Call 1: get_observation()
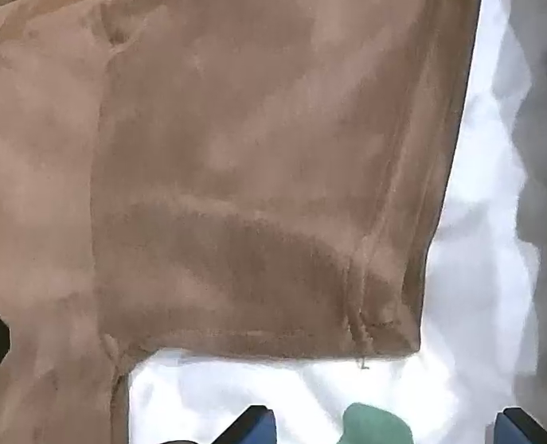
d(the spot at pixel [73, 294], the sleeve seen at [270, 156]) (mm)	107
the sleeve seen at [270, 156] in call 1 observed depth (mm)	239
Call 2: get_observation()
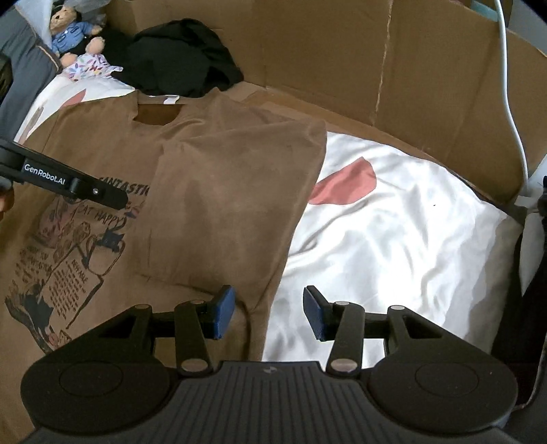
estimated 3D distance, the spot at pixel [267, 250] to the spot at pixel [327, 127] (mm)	222
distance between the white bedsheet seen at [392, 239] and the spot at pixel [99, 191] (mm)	265
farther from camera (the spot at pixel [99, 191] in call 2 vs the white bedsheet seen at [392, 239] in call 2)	white bedsheet seen at [392, 239] in call 2
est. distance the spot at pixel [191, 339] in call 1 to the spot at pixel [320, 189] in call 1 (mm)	74
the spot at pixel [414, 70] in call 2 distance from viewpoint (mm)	225
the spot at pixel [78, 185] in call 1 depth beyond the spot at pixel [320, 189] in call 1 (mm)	62
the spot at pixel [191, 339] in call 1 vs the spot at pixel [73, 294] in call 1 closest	spot at pixel [191, 339] in call 1
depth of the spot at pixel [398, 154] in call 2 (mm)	265
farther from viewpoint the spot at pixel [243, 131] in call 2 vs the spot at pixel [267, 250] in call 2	spot at pixel [243, 131] in call 2
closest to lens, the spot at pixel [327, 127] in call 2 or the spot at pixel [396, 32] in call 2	spot at pixel [396, 32] in call 2
